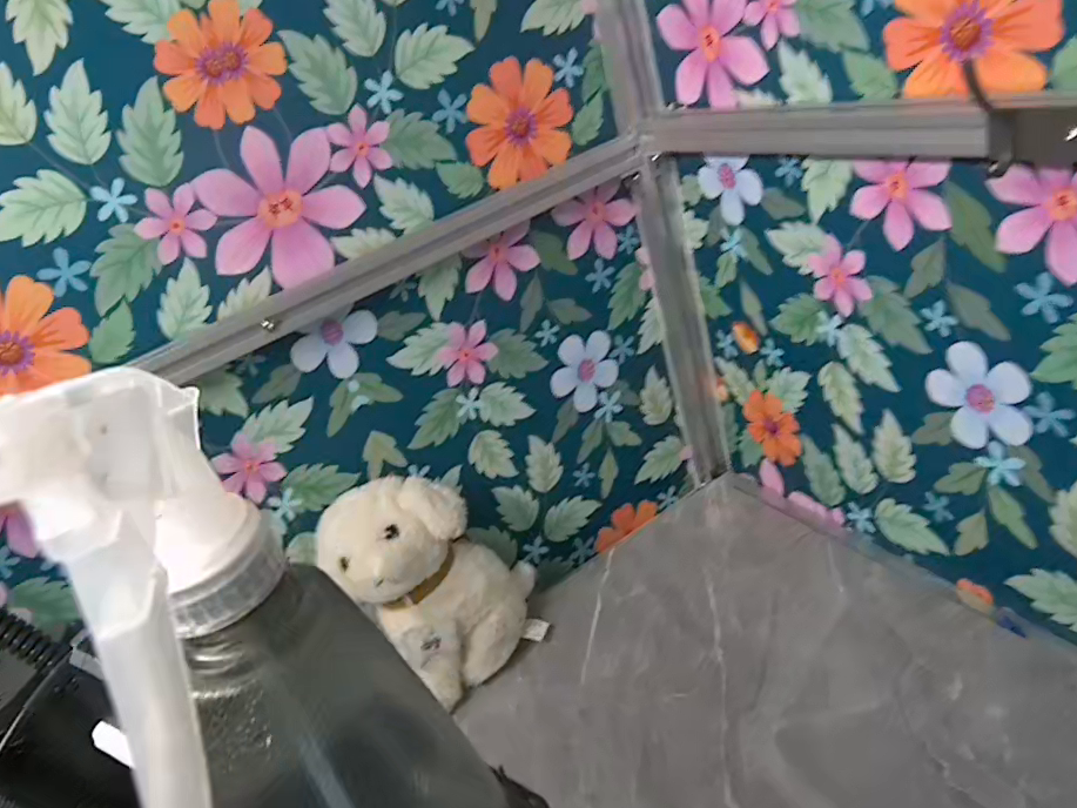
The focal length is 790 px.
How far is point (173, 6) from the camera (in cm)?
63.2
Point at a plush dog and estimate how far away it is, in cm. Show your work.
Location: (444, 597)
Opposite edges: (355, 488), (508, 659)
Span in the image = sqrt((508 - 355)^2 + (659 - 488)^2) = 229 px
Physical span ≈ 22.3 cm
Depth = focal length * physical span / span in the image = 790 * 22.3 / 229 = 76.9 cm
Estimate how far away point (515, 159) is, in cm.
79.4
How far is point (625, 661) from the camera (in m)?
0.779
